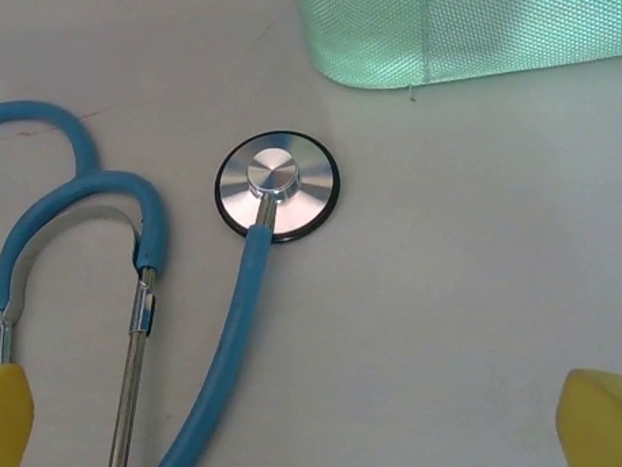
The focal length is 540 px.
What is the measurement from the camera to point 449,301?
0.164 m

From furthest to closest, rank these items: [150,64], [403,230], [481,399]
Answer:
[150,64] → [403,230] → [481,399]

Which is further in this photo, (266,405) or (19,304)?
(19,304)

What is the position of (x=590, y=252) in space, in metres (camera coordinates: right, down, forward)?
(0.084, 0.006, 0.165)

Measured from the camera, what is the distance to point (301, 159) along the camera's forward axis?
194mm

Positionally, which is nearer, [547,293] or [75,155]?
[547,293]

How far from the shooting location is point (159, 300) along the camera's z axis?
182 millimetres

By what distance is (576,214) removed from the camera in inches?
6.79

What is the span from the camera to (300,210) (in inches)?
7.28

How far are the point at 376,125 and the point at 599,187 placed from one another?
3.15 inches

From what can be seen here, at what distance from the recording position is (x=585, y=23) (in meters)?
0.188

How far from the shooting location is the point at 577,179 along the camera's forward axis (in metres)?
0.180

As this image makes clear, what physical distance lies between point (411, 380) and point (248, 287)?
5.6 cm

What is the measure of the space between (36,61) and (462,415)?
0.270 meters

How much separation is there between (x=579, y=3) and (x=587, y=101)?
3.5 cm

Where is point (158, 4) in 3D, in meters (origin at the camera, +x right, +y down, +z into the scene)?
(-0.085, -0.127, 0.286)

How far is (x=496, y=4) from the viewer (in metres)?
0.181

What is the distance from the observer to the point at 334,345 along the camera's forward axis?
0.535 ft

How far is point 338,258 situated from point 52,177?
0.439 feet

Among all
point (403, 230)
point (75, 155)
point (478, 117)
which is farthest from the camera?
point (75, 155)

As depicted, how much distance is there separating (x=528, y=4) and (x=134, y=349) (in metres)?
0.175

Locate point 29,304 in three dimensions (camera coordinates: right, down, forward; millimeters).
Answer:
(-102, 26, 191)
